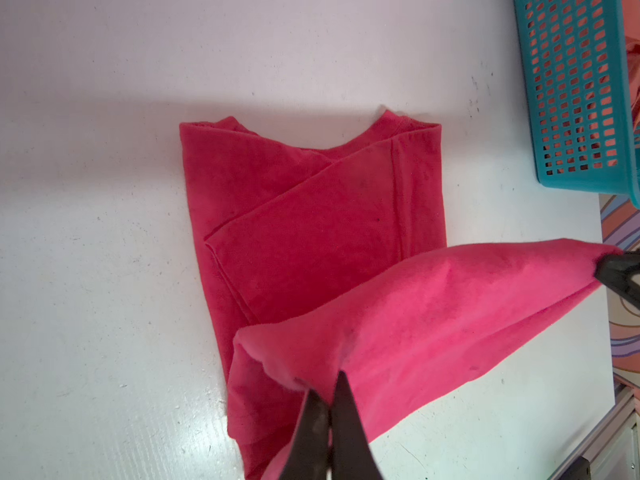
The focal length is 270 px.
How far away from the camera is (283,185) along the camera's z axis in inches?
8.66

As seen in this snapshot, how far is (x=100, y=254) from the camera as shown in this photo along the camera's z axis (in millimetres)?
177

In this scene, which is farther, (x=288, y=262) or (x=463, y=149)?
(x=463, y=149)

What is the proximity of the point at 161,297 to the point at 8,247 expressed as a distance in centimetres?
8.3

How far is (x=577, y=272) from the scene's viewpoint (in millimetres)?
174

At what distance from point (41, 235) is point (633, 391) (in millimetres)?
918

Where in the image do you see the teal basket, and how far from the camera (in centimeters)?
(572, 104), 31.0 centimeters

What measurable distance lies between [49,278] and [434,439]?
1.225ft

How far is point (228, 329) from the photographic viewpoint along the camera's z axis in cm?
20.8

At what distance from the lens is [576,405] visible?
428 millimetres

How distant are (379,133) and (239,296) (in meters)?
0.191

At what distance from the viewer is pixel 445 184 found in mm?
301

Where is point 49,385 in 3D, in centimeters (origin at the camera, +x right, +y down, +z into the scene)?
(-16.4, 8.2, 16.9)

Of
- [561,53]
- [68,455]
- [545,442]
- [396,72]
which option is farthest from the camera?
[545,442]

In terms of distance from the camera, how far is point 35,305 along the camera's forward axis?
165 mm

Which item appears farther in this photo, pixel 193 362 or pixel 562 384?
pixel 562 384

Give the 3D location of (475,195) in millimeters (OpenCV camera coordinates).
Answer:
(191, -51, 323)

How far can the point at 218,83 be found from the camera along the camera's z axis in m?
0.203
